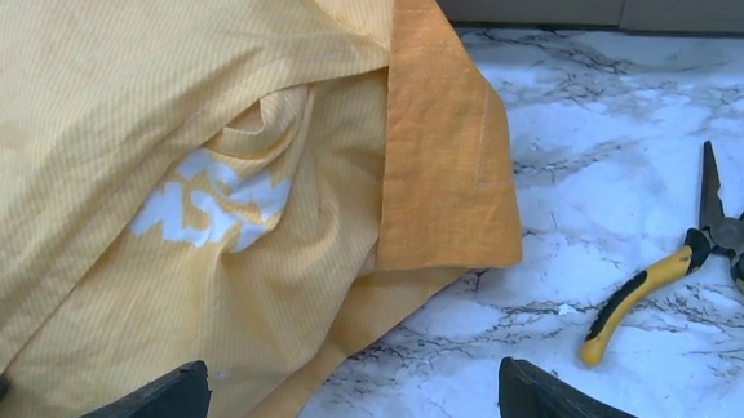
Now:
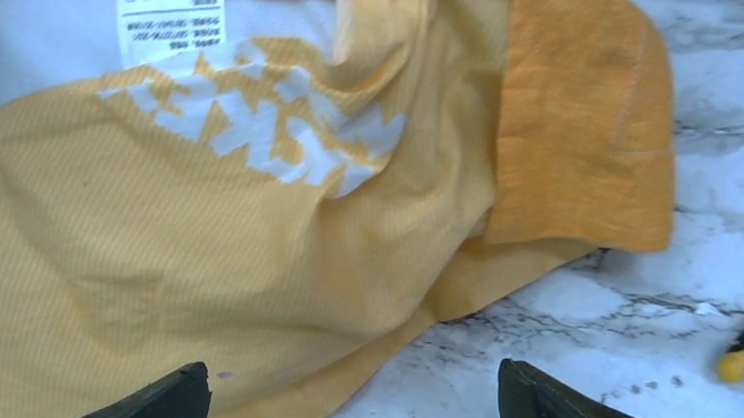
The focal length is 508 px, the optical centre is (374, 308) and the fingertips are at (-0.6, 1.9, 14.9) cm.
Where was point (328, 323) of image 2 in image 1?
[248, 364]
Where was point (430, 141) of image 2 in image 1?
[313, 200]
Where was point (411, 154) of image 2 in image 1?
[298, 212]
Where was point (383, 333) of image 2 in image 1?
[297, 368]
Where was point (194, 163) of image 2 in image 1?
[118, 245]
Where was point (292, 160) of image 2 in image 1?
[201, 227]
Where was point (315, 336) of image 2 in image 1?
[239, 381]
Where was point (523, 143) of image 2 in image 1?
[404, 186]
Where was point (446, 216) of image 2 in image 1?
[334, 258]
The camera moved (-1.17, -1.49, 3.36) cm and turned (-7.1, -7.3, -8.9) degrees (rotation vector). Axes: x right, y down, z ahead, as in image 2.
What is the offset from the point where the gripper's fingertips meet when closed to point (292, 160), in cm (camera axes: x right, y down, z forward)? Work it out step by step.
Same point in image 1: (201, 227)
Lens distortion: too large to triangulate
Depth by eye ≈ 17.8 cm
Right of the camera = (x - centre x) * depth / focal length = (292 - 374) * 17.8 / 508 = -2.9 cm
Down from the camera = (y - centre y) * depth / focal length = (160 - 308) * 17.8 / 508 = -5.2 cm
From the fingertips = (right, down, depth) - fingertips = (-2.9, -5.2, 17.8) - (-0.6, 1.9, 14.9) = (-2.3, -7.1, 2.9) cm
Between the fingers? no
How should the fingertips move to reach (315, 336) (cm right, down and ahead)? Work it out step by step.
Same point in image 1: (239, 381)
Lens distortion: small
With the camera's turn undone = (239, 381) rotated by (7.1, 7.3, 8.9) degrees = (302, 301)
Disparity in y = 301 - 336 = -35 px
Pixels from centre = 301 - 308 = -7 px
Depth = (focal length * move down - pixels from centre * move ahead) / disparity = (508 * (-1.49) - (-7) * 3.36) / (-35) = (-756.92 - (-23.52)) / (-35) = -733.4 / (-35) = 21.0 cm
Right of the camera = (x - centre x) * depth / focal length = (315 - 374) * 21.0 / 508 = -2.4 cm
Down from the camera = (y - centre y) * depth / focal length = (336 - 308) * 21.0 / 508 = 1.2 cm
From the fingertips = (right, down, depth) - fingertips = (-2.4, 1.2, 21.0) - (-0.6, 1.9, 14.9) = (-1.8, -0.7, 6.1) cm
Between the fingers? no
